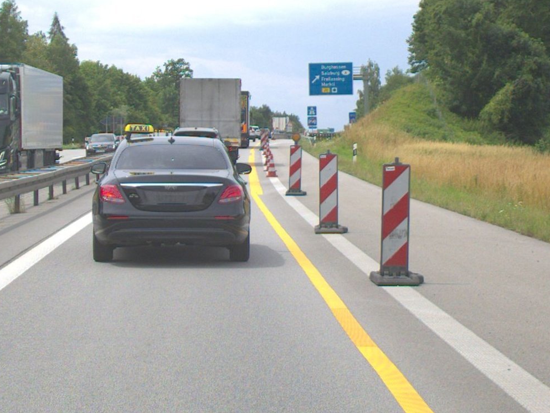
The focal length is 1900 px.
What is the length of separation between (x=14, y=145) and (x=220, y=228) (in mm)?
41939

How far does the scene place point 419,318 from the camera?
15543mm

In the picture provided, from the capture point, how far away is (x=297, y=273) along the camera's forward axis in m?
20.3

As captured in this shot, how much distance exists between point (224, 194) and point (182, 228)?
0.59 meters

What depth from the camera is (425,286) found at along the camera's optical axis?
1903 cm

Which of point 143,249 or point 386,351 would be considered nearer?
point 386,351

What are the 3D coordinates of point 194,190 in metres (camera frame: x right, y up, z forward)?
(-0.88, 0.17, 20.61)

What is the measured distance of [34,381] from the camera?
11.6m

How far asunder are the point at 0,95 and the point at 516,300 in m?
48.3

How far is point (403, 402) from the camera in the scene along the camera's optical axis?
10.9 metres

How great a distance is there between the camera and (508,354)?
520 inches

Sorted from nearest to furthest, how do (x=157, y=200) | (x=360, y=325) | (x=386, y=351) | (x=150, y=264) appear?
(x=386, y=351)
(x=360, y=325)
(x=157, y=200)
(x=150, y=264)

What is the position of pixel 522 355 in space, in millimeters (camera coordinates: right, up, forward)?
(1698, -1010, 13154)

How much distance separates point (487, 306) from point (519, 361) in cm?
402

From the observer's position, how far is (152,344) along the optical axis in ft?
44.7

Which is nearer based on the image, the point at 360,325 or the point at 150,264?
the point at 360,325

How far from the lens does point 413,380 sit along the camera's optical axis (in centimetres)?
1182

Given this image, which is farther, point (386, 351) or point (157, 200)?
point (157, 200)

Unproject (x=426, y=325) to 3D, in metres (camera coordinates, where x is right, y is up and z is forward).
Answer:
(1.19, -0.93, 15.05)

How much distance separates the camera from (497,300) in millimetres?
17316

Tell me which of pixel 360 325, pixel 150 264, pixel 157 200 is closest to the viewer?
pixel 360 325

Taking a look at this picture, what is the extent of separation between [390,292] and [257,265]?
3420mm

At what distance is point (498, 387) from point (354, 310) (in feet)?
16.1
